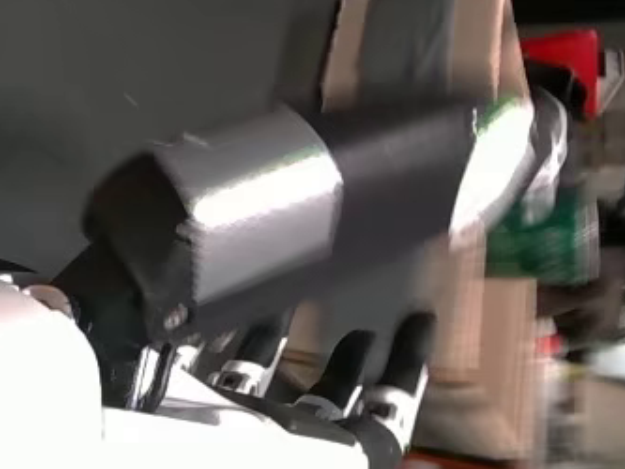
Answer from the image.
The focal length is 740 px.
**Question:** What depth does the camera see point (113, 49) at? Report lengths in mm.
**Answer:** 224 mm

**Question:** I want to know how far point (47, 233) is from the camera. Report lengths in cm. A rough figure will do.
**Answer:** 20 cm

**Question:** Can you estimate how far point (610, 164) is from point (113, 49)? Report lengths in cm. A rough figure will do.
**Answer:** 513 cm

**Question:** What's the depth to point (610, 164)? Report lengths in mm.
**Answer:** 4917 mm

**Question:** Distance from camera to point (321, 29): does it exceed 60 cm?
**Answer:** Nope

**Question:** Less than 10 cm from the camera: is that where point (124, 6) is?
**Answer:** Nope

